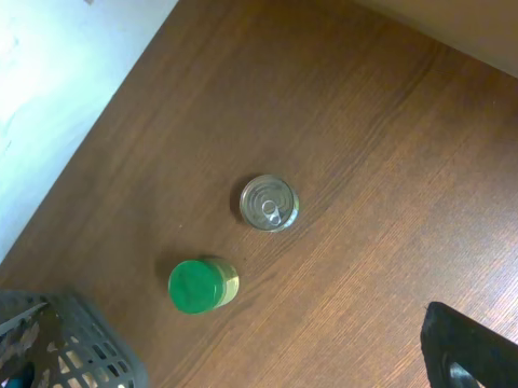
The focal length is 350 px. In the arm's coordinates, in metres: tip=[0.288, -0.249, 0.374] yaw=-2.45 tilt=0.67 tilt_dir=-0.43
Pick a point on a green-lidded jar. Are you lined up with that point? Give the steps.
Green-lidded jar: at (205, 280)
Going straight down, the gripper lands at: (341, 266)
Offset right in the image: about -0.154 m
Offset up in the image: about -0.017 m
Image right, in the arm's axes = (cos(yaw), sin(yaw)) = (cos(-2.45), sin(-2.45)) = (-0.770, -0.638)
Image up, in the arm's axes = (-sin(yaw), cos(yaw)) = (0.638, -0.770)
Move = offset right * image right + offset up * image up = -0.154 * (-0.770, -0.638) + (-0.017) * (0.638, -0.770) = (0.108, 0.111) m
Target = tip + move = (0.288, -0.249) + (0.108, 0.111) = (0.396, -0.138) m
Length of the move = sqrt(0.108^2 + 0.111^2) = 0.155 m
Lined up (within 0.02 m)? 0.155 >= 0.02, so no
